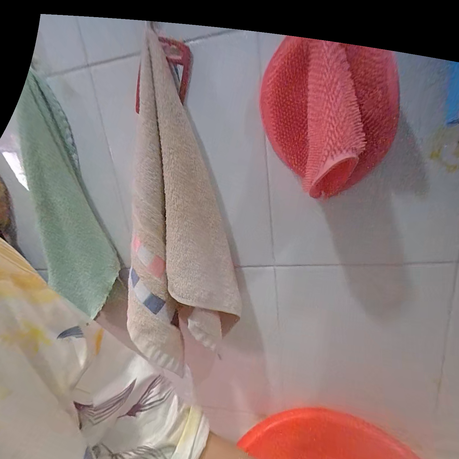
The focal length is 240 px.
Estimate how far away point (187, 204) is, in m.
0.284
